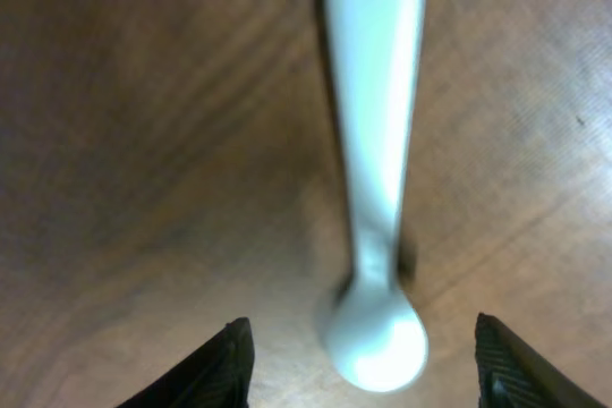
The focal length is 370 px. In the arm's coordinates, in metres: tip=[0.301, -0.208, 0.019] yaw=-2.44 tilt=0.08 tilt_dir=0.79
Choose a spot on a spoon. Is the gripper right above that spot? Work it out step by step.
Spoon: at (376, 341)
Spot straight below the gripper: (361, 277)
Offset right in the image: about 0.006 m
Offset up in the image: about -0.024 m
Image right, in the arm's axes = (cos(yaw), sin(yaw)) = (cos(-2.44), sin(-2.44)) = (-0.764, -0.645)
Image up, in the arm's axes = (-sin(yaw), cos(yaw)) = (0.645, -0.764)
Move = offset right * image right + offset up * image up = 0.006 * (-0.764, -0.645) + (-0.024) * (0.645, -0.764) = (-0.020, 0.014) m
Goal = tip + move = (0.301, -0.208) + (-0.020, 0.014) = (0.281, -0.194) m
Length of the move = sqrt((-0.020)^2 + 0.014^2) = 0.024 m
Lined up (within 0.02 m)? 0.024 >= 0.02, so no
